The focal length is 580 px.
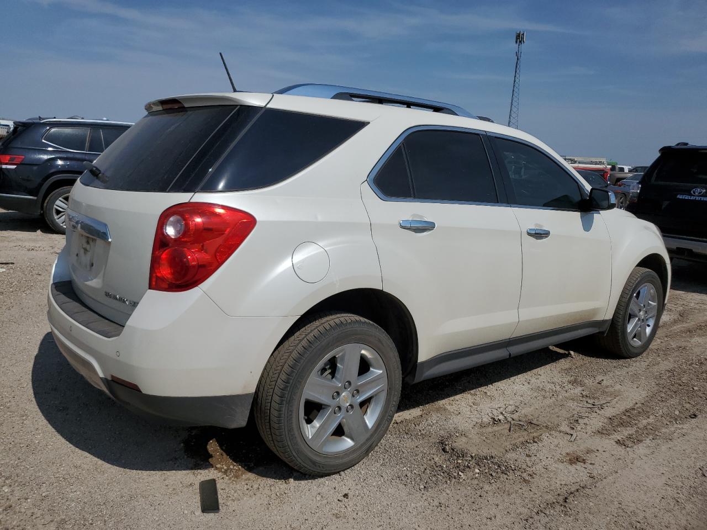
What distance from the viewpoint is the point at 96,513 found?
2498 millimetres

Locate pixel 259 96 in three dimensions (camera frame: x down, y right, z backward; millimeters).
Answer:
(-794, -441, -2740)

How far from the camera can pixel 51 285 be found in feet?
10.6

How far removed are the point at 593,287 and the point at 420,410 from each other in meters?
1.59

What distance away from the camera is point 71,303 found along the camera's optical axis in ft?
9.60

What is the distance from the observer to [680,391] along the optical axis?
417 cm

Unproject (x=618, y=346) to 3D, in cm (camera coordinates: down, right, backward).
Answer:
(66, 212, -467)

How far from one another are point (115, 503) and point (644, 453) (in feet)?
9.04

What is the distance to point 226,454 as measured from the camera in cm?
303

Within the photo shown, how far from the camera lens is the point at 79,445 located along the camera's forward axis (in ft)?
10.0

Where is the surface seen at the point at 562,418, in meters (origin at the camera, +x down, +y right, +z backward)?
(0.97, 1.32, -3.67)

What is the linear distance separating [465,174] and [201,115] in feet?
5.06

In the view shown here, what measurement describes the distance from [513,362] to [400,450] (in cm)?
191

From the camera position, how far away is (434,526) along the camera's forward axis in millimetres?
2531

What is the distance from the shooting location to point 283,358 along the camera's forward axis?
254cm

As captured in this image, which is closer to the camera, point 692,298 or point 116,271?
point 116,271

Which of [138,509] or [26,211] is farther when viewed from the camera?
[26,211]

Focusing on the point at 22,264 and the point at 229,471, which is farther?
the point at 22,264

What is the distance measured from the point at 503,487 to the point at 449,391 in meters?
1.20

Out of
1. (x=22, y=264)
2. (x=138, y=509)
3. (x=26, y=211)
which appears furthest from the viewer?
(x=26, y=211)

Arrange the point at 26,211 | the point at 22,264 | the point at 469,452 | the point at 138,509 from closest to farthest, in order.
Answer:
1. the point at 138,509
2. the point at 469,452
3. the point at 22,264
4. the point at 26,211

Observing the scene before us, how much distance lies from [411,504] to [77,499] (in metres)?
1.50

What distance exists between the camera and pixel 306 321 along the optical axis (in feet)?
8.77
